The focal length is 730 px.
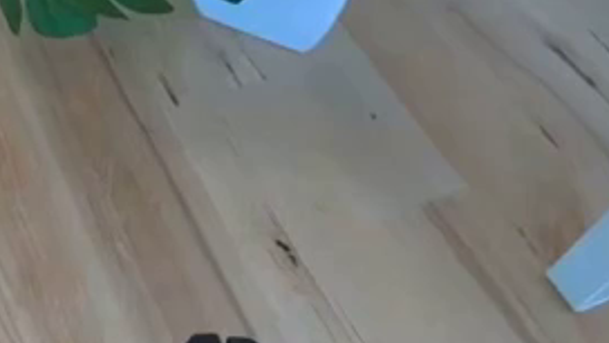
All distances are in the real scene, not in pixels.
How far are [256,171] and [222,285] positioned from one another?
4.8 cm

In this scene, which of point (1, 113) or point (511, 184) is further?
point (511, 184)

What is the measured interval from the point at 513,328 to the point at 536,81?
0.116 m

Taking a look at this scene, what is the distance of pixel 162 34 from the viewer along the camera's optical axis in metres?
0.289

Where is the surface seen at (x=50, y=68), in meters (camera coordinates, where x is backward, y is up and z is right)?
(-0.266, 0.039, -0.095)

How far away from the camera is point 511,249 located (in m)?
0.261

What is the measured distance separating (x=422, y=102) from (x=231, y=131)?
0.252 ft

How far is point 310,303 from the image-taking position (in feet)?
0.755

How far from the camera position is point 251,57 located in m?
0.292

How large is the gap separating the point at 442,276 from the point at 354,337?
39 mm

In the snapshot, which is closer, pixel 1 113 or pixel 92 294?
pixel 92 294

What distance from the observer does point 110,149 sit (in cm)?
24.9

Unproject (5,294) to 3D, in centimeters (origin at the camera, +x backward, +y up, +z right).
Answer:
(-20.7, -3.7, -9.0)

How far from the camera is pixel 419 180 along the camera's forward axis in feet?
0.890

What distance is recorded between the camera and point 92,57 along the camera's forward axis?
0.275 m

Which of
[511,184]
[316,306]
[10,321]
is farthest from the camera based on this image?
[511,184]

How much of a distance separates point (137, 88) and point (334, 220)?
8.8 cm

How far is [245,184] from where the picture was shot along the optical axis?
253 mm

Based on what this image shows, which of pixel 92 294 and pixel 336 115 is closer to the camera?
pixel 92 294

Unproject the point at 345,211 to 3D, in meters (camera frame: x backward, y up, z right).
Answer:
(-0.255, -0.014, 0.013)

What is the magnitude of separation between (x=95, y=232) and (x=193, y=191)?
0.037 m

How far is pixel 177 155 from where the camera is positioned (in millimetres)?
254

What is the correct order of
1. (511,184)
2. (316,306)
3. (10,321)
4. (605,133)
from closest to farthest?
(10,321), (316,306), (511,184), (605,133)
